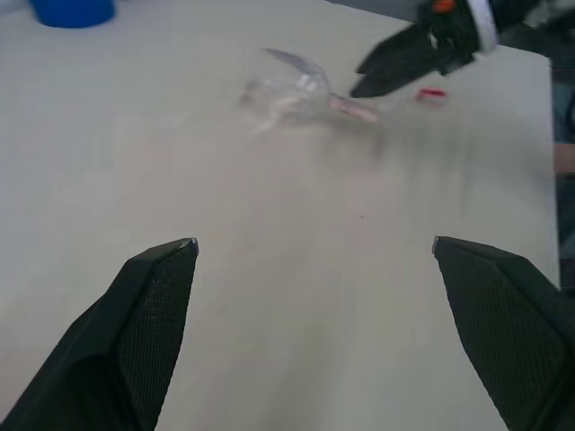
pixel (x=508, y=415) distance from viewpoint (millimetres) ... 69
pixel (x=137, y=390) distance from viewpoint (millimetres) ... 63
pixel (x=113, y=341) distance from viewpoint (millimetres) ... 58
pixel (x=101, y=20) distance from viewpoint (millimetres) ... 540
